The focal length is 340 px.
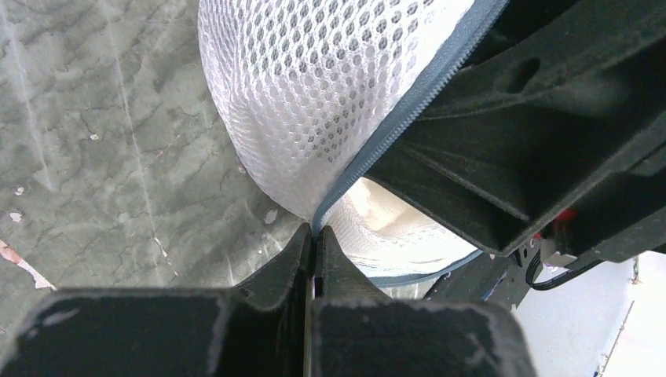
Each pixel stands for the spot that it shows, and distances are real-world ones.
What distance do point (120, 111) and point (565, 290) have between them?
0.54 meters

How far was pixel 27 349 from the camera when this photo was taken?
3.1cm

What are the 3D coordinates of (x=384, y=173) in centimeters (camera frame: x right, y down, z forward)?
(1.8, -0.6, 11.7)

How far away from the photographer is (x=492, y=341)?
0.03m

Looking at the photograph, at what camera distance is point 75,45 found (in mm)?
117

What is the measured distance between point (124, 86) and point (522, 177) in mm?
142

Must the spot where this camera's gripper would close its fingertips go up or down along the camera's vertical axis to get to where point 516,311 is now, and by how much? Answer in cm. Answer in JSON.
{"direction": "down", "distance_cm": 11.3}

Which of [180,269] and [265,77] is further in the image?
[180,269]

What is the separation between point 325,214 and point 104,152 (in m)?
0.09

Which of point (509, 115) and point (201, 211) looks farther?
point (201, 211)

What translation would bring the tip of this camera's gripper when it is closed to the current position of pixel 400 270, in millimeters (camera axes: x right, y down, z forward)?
(39, 21, 14)

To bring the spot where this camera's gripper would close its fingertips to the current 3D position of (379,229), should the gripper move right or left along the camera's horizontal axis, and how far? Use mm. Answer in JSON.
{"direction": "right", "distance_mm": 27}

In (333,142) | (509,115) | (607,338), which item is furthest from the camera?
(607,338)

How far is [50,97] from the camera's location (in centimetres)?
11.5

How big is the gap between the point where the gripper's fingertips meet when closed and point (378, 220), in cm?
2.7

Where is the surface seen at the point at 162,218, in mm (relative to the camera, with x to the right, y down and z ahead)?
(-72, 12, 142)

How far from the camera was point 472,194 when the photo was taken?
11.6cm

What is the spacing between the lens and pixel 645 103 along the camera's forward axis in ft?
0.20

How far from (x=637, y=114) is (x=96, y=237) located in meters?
0.17

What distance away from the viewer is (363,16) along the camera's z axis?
83 mm

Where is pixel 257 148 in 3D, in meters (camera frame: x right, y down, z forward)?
(-0.028, -0.016, 0.128)

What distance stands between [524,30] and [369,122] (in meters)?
0.05

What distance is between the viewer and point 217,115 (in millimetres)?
150

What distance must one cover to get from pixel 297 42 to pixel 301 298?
0.07 metres

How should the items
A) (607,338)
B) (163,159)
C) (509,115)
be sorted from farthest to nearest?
1. (607,338)
2. (163,159)
3. (509,115)

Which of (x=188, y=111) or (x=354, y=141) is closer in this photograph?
(x=354, y=141)

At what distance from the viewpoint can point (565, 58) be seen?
62mm
